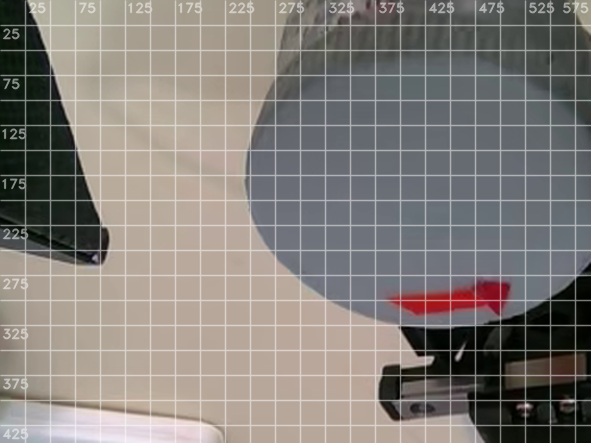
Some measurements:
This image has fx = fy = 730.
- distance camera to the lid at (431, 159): 90 mm
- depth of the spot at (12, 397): 635 mm
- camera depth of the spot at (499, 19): 84 mm
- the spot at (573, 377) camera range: 154 mm
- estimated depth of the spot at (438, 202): 94 mm
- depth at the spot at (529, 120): 84 mm
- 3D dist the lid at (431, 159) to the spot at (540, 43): 18 mm
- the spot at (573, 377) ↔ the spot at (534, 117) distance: 91 mm
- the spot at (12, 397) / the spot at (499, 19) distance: 631 mm
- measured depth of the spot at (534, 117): 83 mm
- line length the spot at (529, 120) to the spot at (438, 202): 16 mm
